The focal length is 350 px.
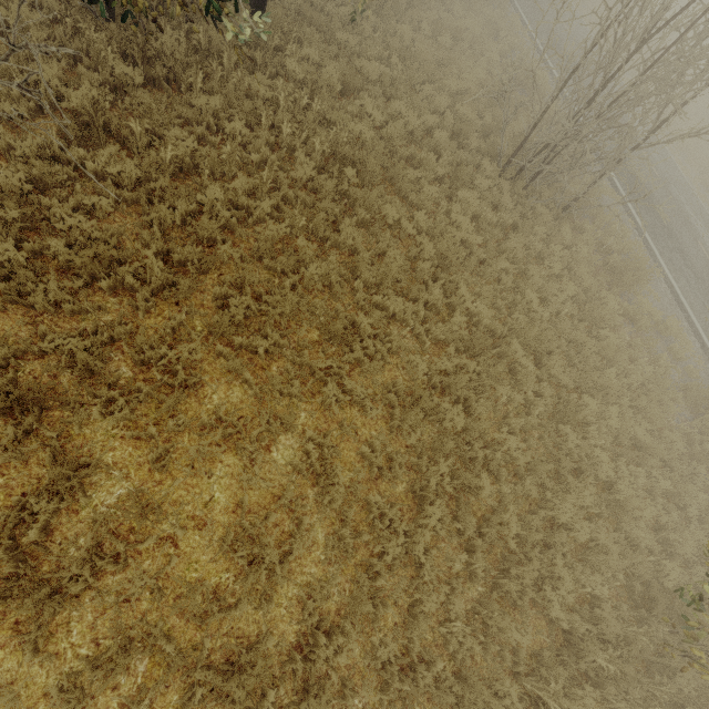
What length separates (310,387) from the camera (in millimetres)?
5926

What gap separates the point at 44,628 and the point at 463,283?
27.2 feet

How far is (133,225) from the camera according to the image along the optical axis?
19.0ft

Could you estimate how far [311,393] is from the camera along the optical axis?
232 inches

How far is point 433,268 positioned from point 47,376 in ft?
22.3

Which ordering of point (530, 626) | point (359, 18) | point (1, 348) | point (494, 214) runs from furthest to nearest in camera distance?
point (359, 18)
point (494, 214)
point (530, 626)
point (1, 348)

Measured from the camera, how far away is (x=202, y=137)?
22.8ft

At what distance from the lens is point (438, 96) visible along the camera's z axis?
412 inches

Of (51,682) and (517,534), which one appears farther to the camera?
(517,534)

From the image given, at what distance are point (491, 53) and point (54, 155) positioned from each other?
49.1 ft

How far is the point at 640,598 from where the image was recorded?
21.7 ft

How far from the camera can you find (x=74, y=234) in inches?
200

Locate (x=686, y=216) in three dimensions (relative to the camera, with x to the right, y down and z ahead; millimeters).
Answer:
(14039, -5836, 15000)

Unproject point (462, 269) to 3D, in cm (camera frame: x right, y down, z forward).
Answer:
(243, -190, 796)

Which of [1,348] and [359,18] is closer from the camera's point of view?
[1,348]

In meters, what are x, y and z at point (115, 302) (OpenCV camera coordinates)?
(-3.48, -0.75, 5.16)

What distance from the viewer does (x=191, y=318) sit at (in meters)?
5.41

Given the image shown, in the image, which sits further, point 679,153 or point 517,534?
point 679,153

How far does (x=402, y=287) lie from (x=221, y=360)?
4.07m

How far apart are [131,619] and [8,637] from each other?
42.4 inches

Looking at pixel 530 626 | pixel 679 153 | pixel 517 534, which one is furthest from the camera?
pixel 679 153

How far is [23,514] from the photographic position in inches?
150

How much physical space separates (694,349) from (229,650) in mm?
14705
